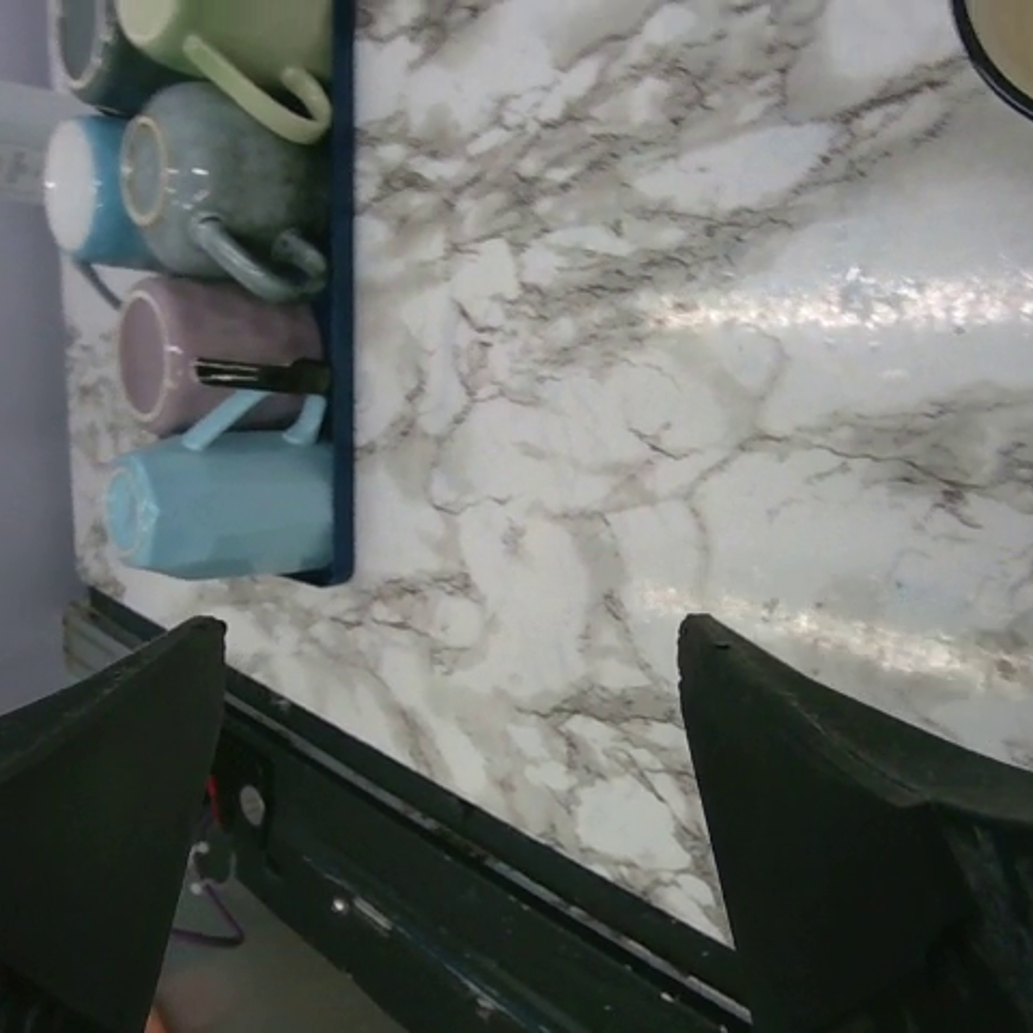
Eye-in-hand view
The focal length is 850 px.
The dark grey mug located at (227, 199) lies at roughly 41.0 cm from the camera.
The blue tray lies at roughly 44.7 cm from the camera.
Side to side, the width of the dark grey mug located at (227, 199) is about 10.8 cm.
